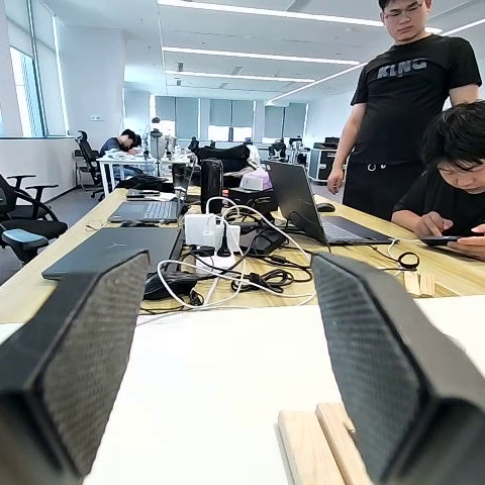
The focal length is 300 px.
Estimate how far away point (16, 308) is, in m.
0.51
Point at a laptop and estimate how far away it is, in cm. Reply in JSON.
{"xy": [334, 231], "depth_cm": 101.3}
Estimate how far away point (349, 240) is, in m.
0.93
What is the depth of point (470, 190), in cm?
86.2
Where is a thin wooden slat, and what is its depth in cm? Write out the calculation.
Location: (311, 462)
Edge pixels: (287, 455), (327, 443)
Size in the image = √((327 - 287)² + (455 - 443)²) = 42 px
True size ≈ 3.7 cm
Distance from the camera = focal length · true size / size in the image = 300 · 3.7 / 42 = 26.4 cm
